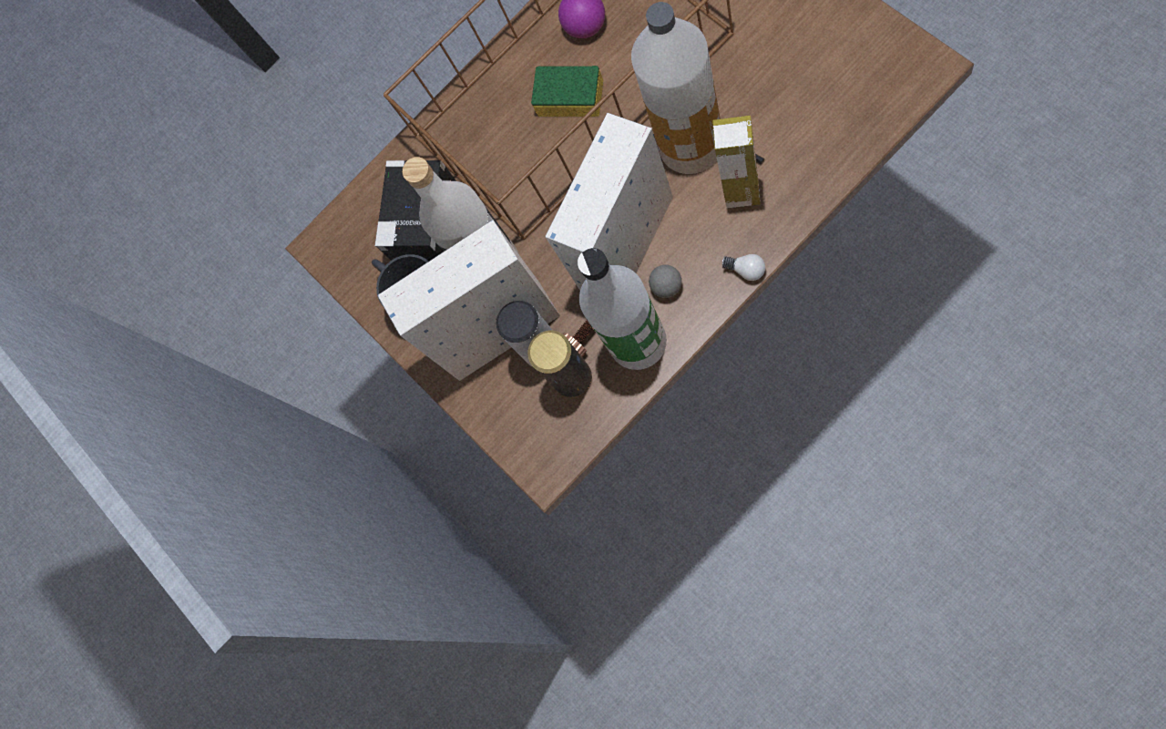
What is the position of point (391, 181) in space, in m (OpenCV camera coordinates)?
(-0.260, -0.247, 1.445)

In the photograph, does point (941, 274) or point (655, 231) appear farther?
point (941, 274)

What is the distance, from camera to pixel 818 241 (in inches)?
88.29

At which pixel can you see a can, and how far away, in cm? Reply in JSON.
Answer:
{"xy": [520, 326], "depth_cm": 128.2}

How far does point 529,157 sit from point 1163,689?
4.811 ft

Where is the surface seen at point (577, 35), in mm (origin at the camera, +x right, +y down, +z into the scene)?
(-8, -458, 1486)

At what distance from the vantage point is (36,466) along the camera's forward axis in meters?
2.493

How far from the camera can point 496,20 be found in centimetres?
254.5

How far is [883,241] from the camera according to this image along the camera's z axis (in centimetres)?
221.3

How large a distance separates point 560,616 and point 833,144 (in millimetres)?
1158

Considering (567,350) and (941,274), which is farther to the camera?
(941,274)

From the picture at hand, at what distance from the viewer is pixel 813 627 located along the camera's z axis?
2.048 m

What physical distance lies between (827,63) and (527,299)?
52.4 cm

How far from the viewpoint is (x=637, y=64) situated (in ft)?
3.995

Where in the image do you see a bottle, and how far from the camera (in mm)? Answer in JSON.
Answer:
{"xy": [620, 312], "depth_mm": 1183}

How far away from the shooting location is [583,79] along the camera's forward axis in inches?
57.45

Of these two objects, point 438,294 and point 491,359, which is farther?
point 491,359

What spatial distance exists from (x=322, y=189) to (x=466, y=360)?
1303 mm

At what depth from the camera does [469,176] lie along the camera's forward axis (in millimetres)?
1357
